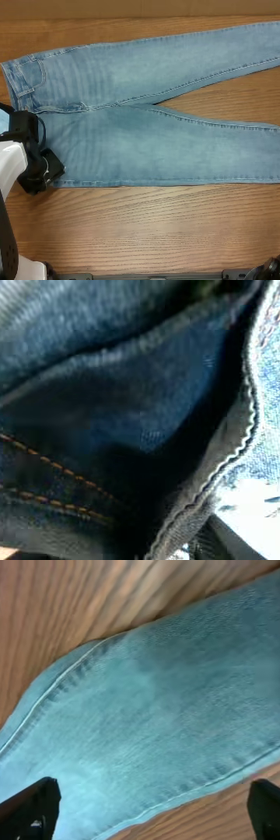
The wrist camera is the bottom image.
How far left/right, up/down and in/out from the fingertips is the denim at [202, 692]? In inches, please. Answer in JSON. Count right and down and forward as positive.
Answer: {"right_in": 1.2, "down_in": -0.4, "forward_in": 2.9}
